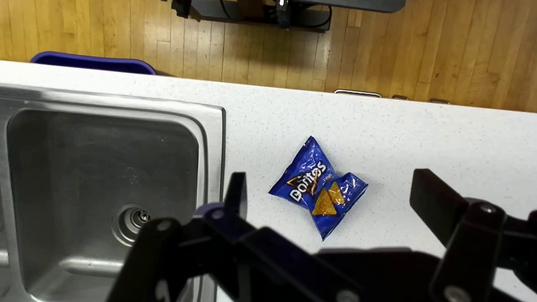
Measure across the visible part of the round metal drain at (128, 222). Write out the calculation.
Real size: about 9.8 cm
Opposite edges: (117, 238), (140, 206)
Apparent size = sqrt((140 - 117)^2 + (238 - 206)^2) = 39 px
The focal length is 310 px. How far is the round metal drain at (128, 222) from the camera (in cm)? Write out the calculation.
Depth = focal length * real size / apparent size = 310 * 9.8 / 39 = 77.9 cm
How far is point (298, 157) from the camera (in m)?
0.541
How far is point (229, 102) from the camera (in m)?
0.544
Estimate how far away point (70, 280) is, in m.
0.723
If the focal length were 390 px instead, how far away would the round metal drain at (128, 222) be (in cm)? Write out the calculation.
Depth = focal length * real size / apparent size = 390 * 9.8 / 39 = 98.0 cm
